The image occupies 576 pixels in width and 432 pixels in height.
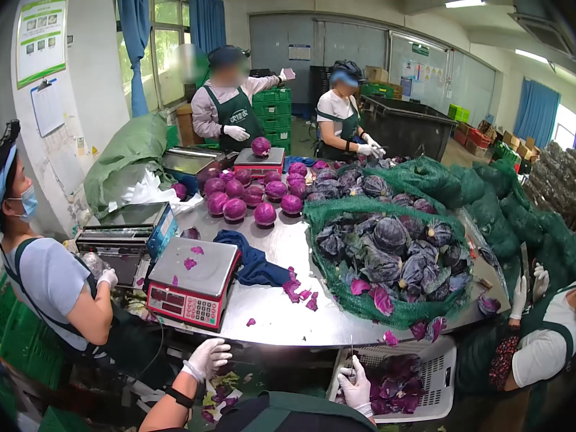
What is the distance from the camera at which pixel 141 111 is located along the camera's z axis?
1.834 m

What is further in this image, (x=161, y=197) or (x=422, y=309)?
(x=161, y=197)

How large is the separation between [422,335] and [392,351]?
0.438m

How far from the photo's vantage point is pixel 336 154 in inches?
57.95

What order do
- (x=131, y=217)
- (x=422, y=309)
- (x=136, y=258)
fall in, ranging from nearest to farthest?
(x=422, y=309) < (x=136, y=258) < (x=131, y=217)

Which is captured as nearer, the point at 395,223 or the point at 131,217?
the point at 395,223

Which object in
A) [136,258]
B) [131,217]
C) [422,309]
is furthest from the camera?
[131,217]

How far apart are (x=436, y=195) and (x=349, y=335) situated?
867mm

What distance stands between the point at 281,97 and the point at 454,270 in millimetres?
2972

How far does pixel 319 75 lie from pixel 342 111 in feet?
13.783

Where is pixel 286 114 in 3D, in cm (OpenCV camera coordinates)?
(-0.9, -145.8, 294.7)

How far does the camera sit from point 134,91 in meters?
1.687

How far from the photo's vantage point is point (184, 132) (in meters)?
2.943

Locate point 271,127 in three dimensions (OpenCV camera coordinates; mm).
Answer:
(-229, -1258, 2961)

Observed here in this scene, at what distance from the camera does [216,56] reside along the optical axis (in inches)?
43.58

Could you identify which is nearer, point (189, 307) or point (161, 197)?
point (189, 307)

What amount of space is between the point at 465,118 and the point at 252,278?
6262 mm

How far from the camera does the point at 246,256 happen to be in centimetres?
84.3

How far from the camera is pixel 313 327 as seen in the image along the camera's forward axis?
25.75 inches

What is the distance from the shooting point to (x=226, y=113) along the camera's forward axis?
4.346ft

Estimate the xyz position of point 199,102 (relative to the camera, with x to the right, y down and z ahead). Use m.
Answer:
(-0.573, -0.738, 1.218)

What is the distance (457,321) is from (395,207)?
0.550 meters

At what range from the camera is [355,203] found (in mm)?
834
